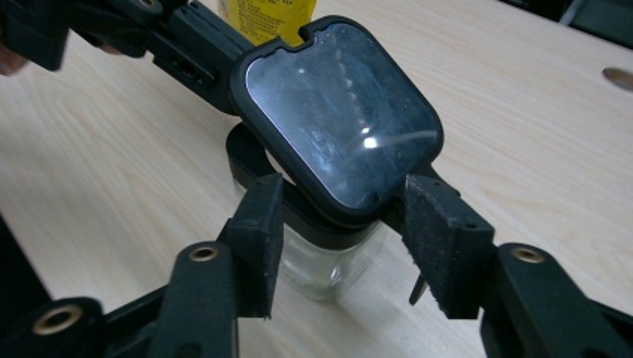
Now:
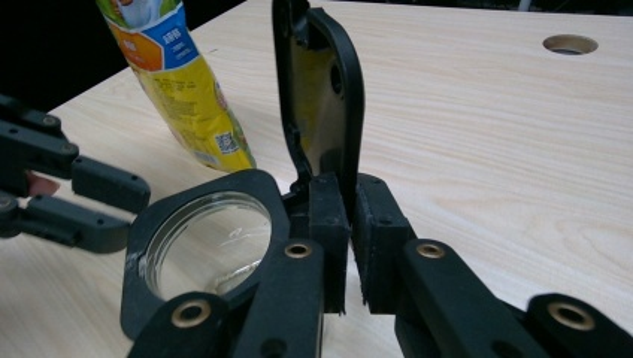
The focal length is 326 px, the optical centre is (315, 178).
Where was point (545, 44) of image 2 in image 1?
[605, 73]
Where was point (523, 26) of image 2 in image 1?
[586, 49]
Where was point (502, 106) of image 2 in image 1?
[556, 120]
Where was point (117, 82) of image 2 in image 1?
out of view
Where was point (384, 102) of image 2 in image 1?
[443, 82]
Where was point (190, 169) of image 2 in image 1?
hidden
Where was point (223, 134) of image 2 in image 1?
hidden
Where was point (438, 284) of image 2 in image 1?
on the gripper
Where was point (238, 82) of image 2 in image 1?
hidden
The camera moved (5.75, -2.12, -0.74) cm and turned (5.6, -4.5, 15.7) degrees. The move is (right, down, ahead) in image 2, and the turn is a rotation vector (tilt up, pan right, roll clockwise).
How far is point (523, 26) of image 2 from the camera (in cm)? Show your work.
Match in image 1: (586, 49)
Lens distortion: small
Corrected for the turn = (586, 49) rotated by (-5.6, 4.5, -15.7) degrees = (575, 5)
Shift in x = 575 - 523 = 52 px
Pixels from centre = 575 - 315 = 260 px
Depth = (focal length · move right - pixels from centre · move ahead) / shift = (326 · 5.75 - 260 · (-0.74)) / 52 = (1874.5 - (-192.4)) / 52 = 2066.9 / 52 = 39.7 cm
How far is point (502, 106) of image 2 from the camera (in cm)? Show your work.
Match in image 1: (556, 120)
Lens distortion: small
Corrected for the turn = (556, 120) rotated by (-5.6, 4.5, -15.7) degrees = (570, 81)
Shift in x = 570 - 502 = 68 px
Pixels from centre = 570 - 315 = 255 px
Depth = (focal length · move right - pixels from centre · move ahead) / shift = (326 · 5.75 - 255 · (-0.74)) / 68 = (1874.5 - (-188.7)) / 68 = 2063.2 / 68 = 30.3 cm
